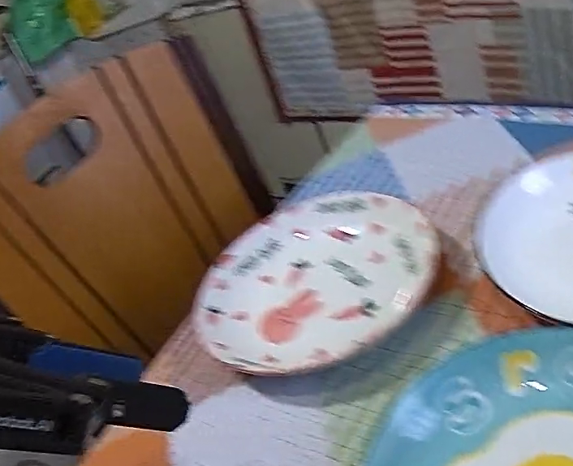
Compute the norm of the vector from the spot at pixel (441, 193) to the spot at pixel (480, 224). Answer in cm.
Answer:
11.4 cm
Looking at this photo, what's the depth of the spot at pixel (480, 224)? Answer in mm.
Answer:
437 mm
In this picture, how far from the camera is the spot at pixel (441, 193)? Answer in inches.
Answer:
21.5 in
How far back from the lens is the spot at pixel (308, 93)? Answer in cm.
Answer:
177.7 cm
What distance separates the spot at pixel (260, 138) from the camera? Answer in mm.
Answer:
2025 mm
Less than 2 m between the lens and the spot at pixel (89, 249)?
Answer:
yep
